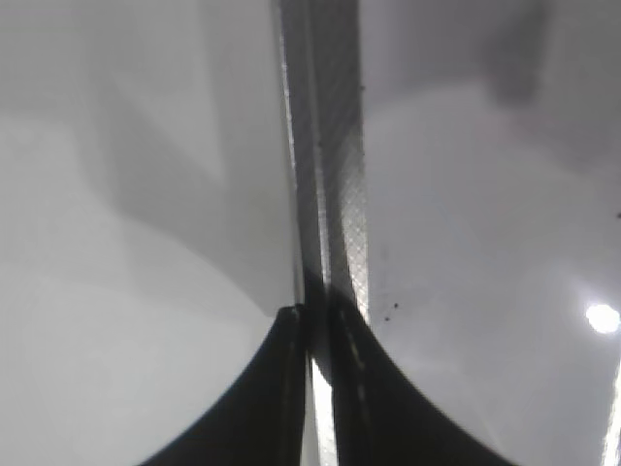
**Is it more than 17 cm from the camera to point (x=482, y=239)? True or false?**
False

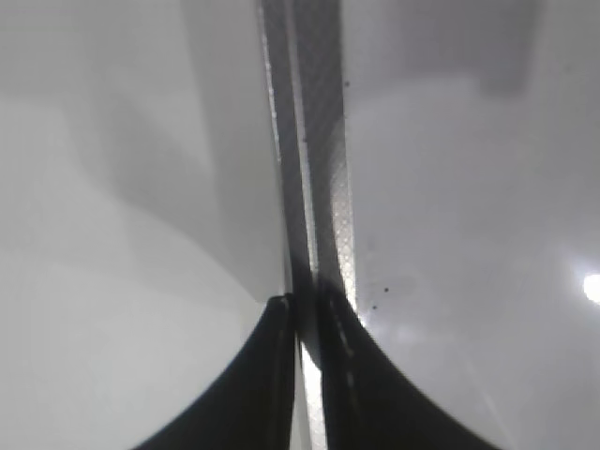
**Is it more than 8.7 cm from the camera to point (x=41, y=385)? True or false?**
True

